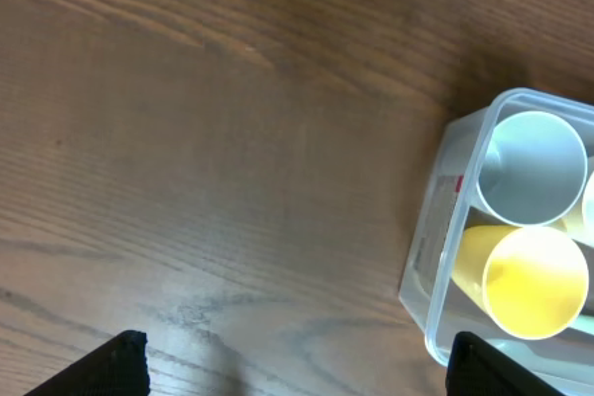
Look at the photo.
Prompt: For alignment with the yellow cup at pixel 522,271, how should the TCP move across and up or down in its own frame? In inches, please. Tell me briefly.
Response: The gripper should go 6.8 in right and 4.6 in down.

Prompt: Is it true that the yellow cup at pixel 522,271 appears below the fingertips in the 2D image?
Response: No.

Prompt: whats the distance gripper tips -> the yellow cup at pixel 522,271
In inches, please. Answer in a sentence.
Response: The yellow cup at pixel 522,271 sits 11.3 in from the gripper's fingertips.

